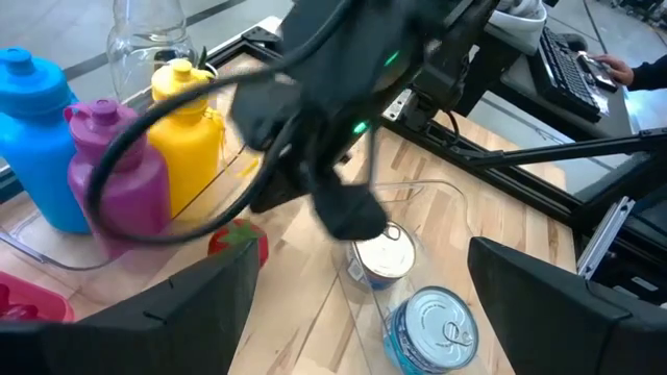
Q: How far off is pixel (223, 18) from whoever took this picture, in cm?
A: 246.6cm.
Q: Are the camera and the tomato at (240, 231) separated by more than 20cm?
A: Yes.
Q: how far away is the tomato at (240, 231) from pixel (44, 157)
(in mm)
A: 184mm.
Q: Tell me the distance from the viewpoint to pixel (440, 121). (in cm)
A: 72.1cm.
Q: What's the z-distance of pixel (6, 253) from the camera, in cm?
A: 33.5cm.
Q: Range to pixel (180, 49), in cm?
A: 33.9cm.
